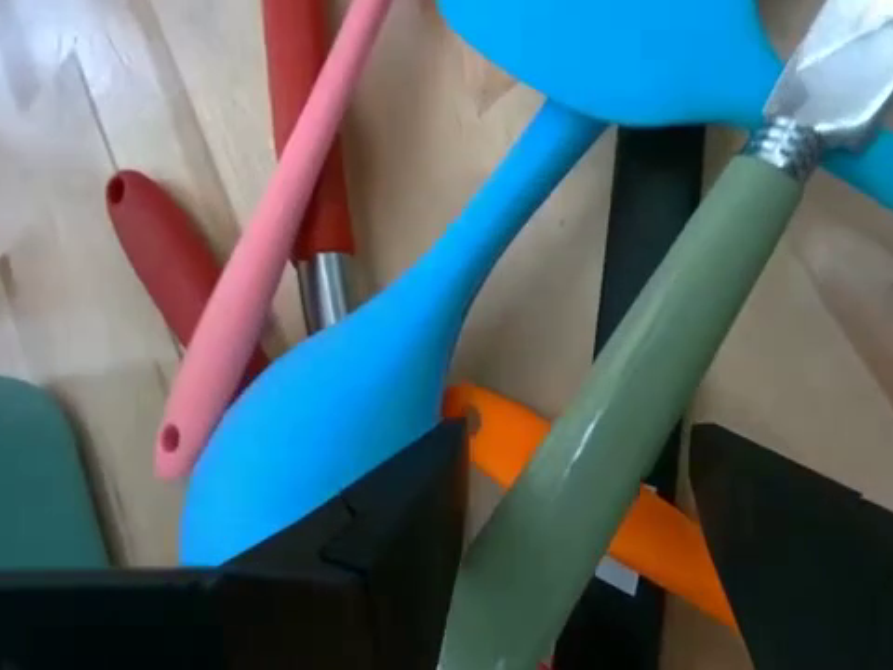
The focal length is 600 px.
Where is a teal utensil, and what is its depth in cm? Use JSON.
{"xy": [540, 546], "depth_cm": 9.1}
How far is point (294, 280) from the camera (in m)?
0.20
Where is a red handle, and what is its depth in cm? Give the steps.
Location: (168, 252)
Opposite edges: (134, 269), (196, 232)
Size in the image = √((196 - 134)² + (269 - 232)²) = 72 px
Physical size ≈ 2.4 cm
Distance = focal length × physical size / size in the image = 600 × 2.4 / 72 = 20.0 cm
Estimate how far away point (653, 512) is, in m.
0.13
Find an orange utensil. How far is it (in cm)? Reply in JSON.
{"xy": [659, 546], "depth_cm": 12.4}
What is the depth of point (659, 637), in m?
0.13
